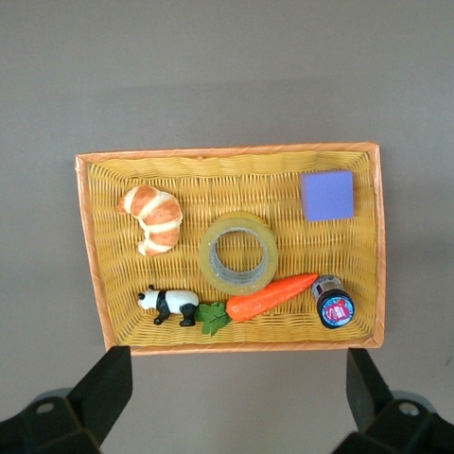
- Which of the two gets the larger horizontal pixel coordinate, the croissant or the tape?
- the tape
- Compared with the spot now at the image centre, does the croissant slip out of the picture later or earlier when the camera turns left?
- later
